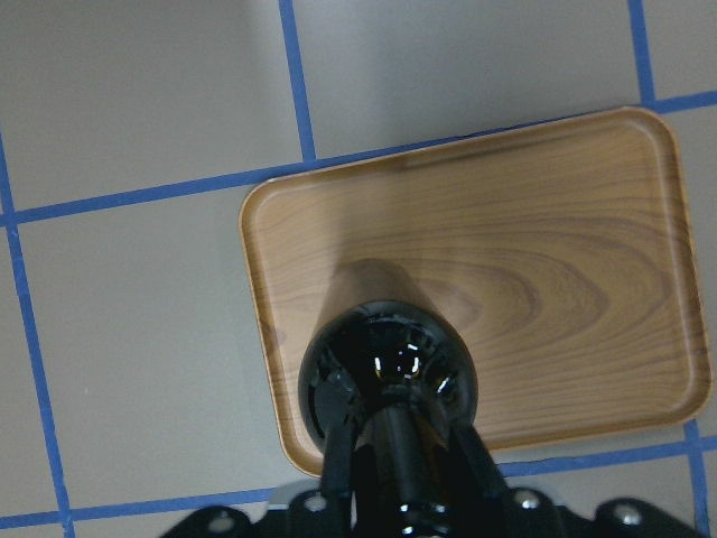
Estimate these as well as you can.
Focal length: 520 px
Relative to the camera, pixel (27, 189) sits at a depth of 40.0 centimeters.
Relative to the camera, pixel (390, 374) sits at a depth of 19.0 centimeters.
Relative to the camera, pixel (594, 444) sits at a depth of 37.8 centimeters.
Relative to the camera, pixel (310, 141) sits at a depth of 38.2 centimeters.
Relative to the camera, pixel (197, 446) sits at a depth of 40.1 centimeters.
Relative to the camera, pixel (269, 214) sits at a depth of 38.4 centimeters.
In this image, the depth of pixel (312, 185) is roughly 38.1 centimeters.
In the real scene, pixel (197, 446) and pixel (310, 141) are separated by 24.9 centimeters, point to point.
